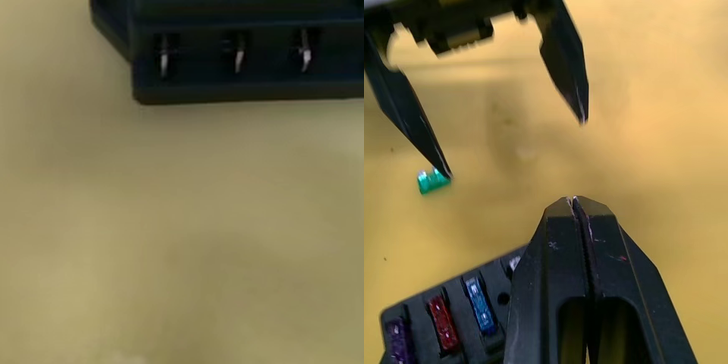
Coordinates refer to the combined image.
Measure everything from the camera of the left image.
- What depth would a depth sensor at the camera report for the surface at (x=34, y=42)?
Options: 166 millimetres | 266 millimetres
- 166 millimetres
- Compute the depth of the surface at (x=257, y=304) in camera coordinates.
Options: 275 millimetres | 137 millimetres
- 137 millimetres
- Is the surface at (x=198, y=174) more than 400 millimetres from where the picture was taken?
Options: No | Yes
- No
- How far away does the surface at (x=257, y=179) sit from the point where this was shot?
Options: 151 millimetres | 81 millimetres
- 151 millimetres
